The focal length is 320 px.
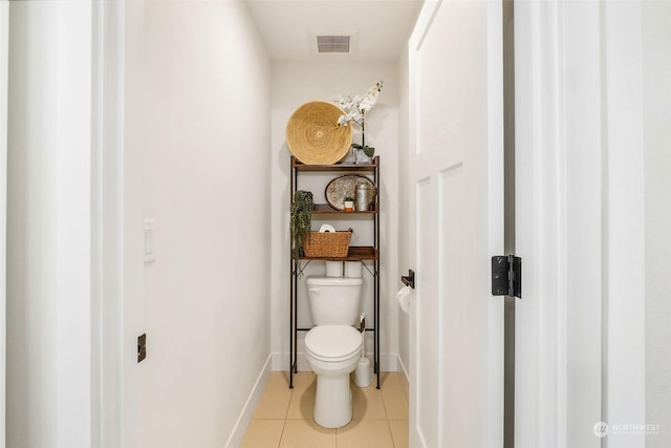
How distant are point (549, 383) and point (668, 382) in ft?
0.54

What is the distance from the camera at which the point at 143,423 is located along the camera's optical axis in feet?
2.80

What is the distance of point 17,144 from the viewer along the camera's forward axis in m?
0.55

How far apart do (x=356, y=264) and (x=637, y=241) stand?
188 cm

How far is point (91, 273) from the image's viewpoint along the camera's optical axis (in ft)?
1.81

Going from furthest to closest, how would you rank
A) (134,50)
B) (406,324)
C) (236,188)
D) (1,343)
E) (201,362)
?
(406,324), (236,188), (201,362), (134,50), (1,343)

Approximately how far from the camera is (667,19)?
0.51 meters

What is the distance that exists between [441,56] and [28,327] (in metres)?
1.20

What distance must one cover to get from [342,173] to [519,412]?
201cm

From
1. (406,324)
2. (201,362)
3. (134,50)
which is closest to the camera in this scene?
(134,50)

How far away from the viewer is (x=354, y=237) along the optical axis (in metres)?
2.52

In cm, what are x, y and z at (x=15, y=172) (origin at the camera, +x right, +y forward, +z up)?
(-55, 56, 9)

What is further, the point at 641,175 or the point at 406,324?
the point at 406,324

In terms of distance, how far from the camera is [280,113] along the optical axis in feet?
8.25

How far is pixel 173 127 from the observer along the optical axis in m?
1.04

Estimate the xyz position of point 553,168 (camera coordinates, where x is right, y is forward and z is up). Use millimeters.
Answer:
(404, 599, 103)

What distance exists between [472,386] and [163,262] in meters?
0.92

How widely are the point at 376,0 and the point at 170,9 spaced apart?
49.1 inches

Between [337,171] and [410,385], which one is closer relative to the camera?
[410,385]

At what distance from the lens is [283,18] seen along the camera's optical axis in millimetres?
1981

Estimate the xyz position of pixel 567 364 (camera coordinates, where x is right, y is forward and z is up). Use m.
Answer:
(0.42, 0.59, -0.25)

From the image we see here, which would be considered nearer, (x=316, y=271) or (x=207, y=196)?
(x=207, y=196)

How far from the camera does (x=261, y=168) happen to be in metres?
2.21
